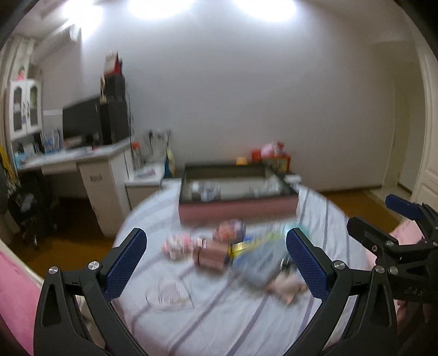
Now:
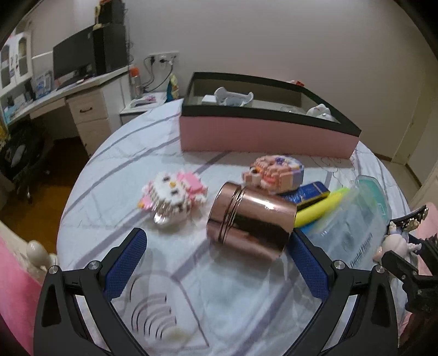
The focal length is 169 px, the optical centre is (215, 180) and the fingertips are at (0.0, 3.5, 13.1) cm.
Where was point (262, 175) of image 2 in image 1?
[220, 233]
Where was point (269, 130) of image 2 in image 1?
[229, 207]
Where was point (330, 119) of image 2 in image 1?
[276, 192]
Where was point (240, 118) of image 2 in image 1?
[211, 204]
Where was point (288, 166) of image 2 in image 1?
[233, 229]
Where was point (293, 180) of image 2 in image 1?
[236, 235]
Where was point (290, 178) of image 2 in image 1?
[234, 235]
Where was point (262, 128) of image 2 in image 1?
[224, 207]
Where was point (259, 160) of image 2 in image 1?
[220, 225]
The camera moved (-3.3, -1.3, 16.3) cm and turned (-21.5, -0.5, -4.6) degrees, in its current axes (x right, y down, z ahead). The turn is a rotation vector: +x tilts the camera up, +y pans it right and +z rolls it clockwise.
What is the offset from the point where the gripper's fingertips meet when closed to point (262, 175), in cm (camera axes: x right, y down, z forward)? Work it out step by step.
In image 1: (220, 233)
Lens distortion: small
Corrected for the turn = (220, 233) rotated by (21.5, 0.5, 4.6) degrees = (220, 168)
Shift in x = 220 - 262 = -42 px
Pixels from centre = 220 - 215 = 5 px
Depth = (focal length * move right - pixels from centre * move ahead) / shift = (169 * (-3.3) - 5 * 16.3) / (-42) = (-557.7 - 81.5) / (-42) = -639.2 / (-42) = 15.2 cm
Right of the camera ≈ 4.4 cm
Down from the camera ≈ -0.5 cm
Offset = (right, down, depth) - fingertips = (4.4, -0.5, 15.2) - (0.0, 3.5, 13.1) = (4.4, -4.0, 2.1) cm
Between the fingers? no
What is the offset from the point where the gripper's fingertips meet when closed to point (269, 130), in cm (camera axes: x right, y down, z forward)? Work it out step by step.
In image 1: (229, 207)
Lens distortion: too large to triangulate
Depth by eye ≈ 18.8 cm
Right of the camera ≈ 6.5 cm
Down from the camera ≈ -6.0 cm
Offset = (right, down, depth) - fingertips = (6.5, -6.0, 18.8) - (0.0, 3.5, 13.1) = (6.5, -9.5, 5.7) cm
Between the fingers? no
